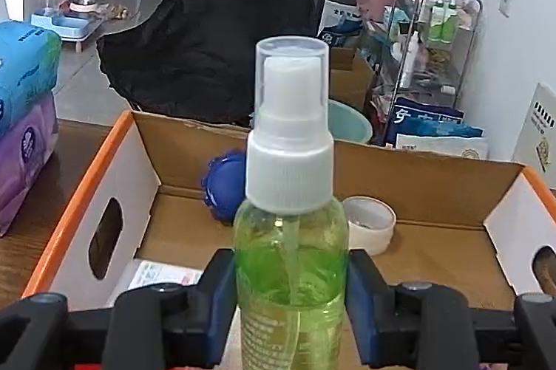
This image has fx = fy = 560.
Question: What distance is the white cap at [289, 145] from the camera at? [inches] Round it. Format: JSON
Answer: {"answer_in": 5}

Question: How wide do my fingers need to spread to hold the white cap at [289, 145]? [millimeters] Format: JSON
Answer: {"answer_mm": 17}

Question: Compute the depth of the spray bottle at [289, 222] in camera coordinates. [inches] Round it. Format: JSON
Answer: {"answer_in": 5}

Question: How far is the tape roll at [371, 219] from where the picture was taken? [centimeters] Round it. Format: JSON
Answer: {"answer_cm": 42}

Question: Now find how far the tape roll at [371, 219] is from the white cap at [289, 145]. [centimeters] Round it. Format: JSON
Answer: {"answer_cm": 31}

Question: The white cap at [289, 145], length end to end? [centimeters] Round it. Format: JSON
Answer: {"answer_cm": 4}

